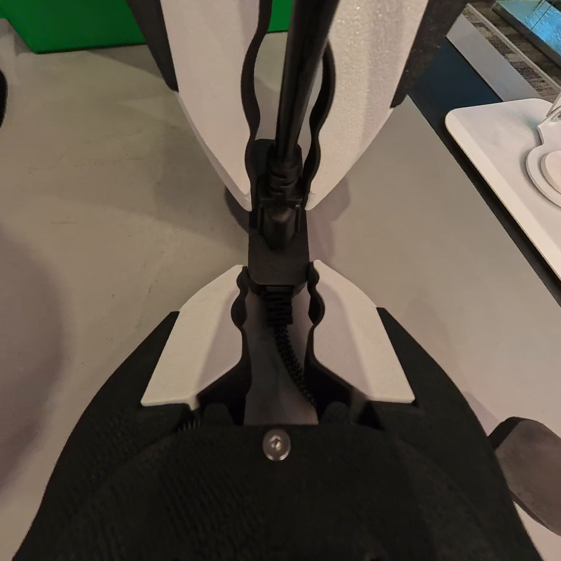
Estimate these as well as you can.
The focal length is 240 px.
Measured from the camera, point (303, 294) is 6.4 inches away.
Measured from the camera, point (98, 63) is 8.7 inches away.
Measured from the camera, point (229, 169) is 3.9 inches away.
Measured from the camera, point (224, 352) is 3.0 inches away.
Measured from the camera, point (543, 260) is 7.8 inches away.
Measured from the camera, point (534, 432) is 4.2 inches away.
